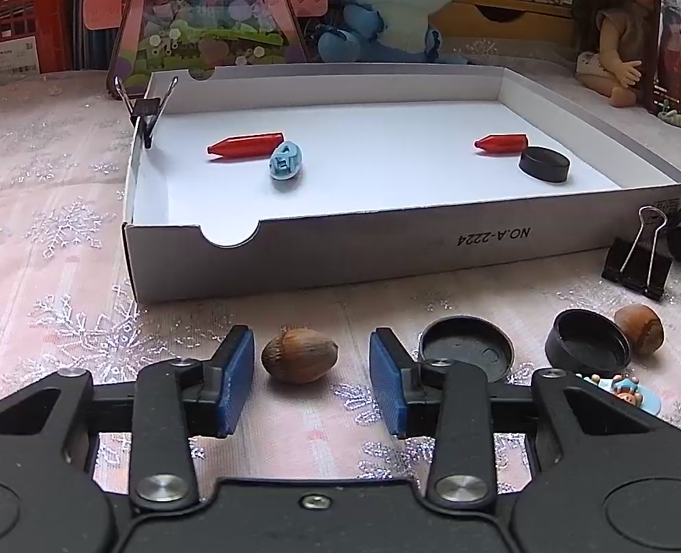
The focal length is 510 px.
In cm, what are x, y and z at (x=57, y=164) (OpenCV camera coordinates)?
(-17.0, -6.4, 26.7)

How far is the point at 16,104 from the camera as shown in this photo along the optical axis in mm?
356

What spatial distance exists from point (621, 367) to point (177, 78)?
33.0 centimetres

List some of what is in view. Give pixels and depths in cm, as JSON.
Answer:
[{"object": "black cap", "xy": [544, 163], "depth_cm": 29.1}, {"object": "blue toy", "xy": [286, 160], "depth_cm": 25.9}, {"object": "tray", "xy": [387, 252], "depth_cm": 19.8}, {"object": "brown hazelnut", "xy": [300, 356], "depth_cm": 15.6}]

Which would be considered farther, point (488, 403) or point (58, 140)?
point (58, 140)

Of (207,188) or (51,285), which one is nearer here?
(51,285)

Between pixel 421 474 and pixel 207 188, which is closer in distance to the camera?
pixel 421 474

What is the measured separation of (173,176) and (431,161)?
6.00 inches

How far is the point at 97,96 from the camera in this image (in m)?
0.372

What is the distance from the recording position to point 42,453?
2.48 inches

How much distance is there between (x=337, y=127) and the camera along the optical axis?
0.338 m

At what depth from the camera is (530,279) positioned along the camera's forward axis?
21.5 centimetres

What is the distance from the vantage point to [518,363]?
0.174m

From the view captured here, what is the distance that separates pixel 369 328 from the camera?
0.184 meters

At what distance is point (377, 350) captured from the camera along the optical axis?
131 millimetres

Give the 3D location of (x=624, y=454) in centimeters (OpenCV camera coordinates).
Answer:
(4.3, 2.8, 6.6)

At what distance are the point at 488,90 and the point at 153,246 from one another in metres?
0.349
